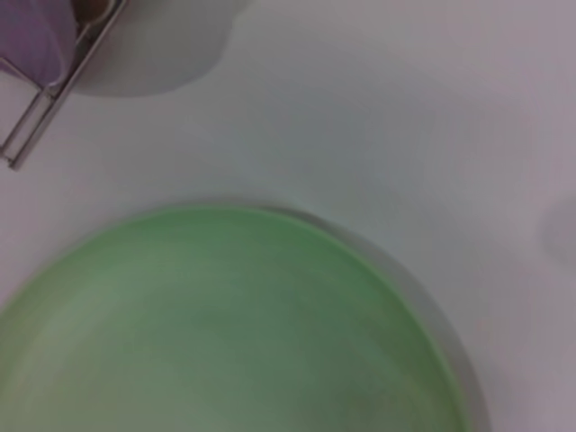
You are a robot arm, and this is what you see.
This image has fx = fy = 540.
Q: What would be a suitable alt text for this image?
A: A green round dish on a pale surface, with part of a wire rack and a purple item in the corner.
Q: So is the plate seen at (225, 333) further from the camera than 9 cm, would you say? Reply YES or NO.
A: YES
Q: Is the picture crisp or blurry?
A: It is rather blurry, with soft edges and little fine detail.
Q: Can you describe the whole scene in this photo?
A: A round green plate or shallow dish lies on a pale, plain surface, with its lower part cut off by the frame. In the top left corner, part of a metal wire rack is visible next to something purple. Soft shadows fall across the surface.
Q: Depth to the point at (208, 191), please.
A: 24.5 cm
Q: When you look at this photo, can you tell me which of the two, the point at (117, 121) or the point at (427, 184), is positioned farther away from the camera that took it?
A: The point at (117, 121)
